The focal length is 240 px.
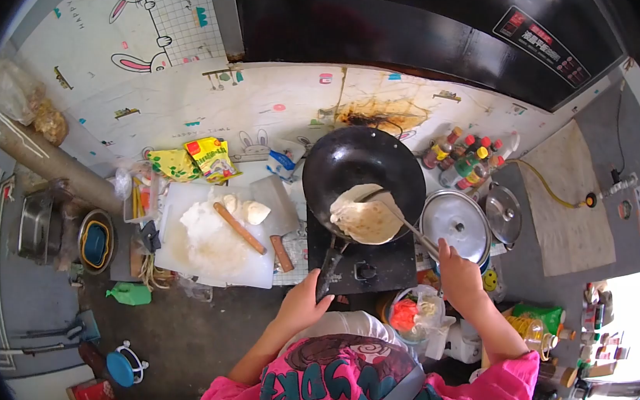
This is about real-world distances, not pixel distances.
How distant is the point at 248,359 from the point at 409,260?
524 mm

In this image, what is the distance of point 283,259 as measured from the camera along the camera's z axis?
692 millimetres

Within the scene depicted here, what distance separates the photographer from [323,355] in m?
0.269

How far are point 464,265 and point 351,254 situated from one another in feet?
1.272

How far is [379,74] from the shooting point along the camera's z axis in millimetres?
491

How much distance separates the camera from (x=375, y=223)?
0.617 metres

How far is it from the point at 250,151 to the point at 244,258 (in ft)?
1.158

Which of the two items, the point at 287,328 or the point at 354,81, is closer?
the point at 287,328

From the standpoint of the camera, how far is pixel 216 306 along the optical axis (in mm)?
1231

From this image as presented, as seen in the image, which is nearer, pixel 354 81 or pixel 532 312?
pixel 354 81

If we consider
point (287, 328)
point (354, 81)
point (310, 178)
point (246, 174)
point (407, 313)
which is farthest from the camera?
point (407, 313)

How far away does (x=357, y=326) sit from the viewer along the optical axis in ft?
1.398

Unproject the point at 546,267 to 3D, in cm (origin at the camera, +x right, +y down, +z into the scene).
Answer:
(104.2, 29.8, 69.0)

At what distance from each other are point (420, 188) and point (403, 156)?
102 millimetres

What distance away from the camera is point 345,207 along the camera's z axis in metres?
0.632

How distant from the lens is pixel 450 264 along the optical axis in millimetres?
345

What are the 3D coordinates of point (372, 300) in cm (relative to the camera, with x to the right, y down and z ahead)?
(30.8, 58.5, 129.0)

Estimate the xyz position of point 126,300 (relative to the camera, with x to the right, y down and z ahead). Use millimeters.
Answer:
(-1127, 560, 944)

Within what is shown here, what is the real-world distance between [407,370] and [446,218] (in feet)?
1.804

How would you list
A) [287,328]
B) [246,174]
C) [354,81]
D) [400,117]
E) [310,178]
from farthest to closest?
[246,174]
[400,117]
[310,178]
[354,81]
[287,328]

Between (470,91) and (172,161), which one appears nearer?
(470,91)

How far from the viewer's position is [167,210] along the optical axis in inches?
29.21

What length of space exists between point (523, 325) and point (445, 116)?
0.787 metres
